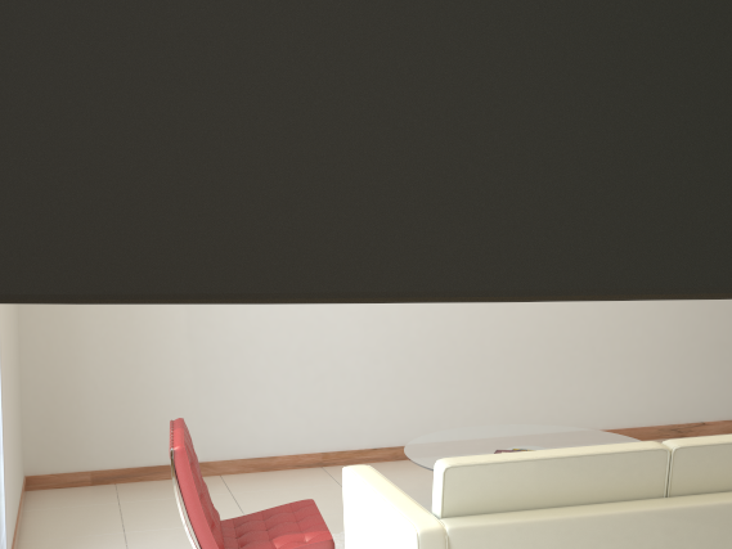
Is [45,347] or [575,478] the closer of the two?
[575,478]

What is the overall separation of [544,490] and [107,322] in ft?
14.5

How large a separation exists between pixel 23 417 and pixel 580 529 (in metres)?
4.70

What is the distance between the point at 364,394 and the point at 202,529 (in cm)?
343

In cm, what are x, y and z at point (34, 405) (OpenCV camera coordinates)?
(-218, 87, 743)

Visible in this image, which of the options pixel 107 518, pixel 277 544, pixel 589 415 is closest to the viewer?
pixel 277 544

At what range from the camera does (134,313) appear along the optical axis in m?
7.57

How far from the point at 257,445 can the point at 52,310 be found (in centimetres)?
166

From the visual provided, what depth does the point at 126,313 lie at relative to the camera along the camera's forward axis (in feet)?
24.8

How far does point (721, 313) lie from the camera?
868 cm

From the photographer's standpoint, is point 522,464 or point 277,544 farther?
point 277,544

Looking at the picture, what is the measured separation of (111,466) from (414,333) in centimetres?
226

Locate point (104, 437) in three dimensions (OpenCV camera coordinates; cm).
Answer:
(-173, 108, 756)

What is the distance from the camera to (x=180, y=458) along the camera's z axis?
15.1 ft

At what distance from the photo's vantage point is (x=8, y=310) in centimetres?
616

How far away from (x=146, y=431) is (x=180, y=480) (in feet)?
10.2

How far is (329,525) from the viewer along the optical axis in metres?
6.46

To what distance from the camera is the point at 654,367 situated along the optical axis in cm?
855

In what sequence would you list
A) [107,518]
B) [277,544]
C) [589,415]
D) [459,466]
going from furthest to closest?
1. [589,415]
2. [107,518]
3. [277,544]
4. [459,466]

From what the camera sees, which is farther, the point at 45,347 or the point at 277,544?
the point at 45,347

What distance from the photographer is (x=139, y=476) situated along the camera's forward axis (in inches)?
300

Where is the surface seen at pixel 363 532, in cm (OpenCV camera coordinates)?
(-1, 94, 425)

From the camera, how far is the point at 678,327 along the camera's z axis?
859 centimetres
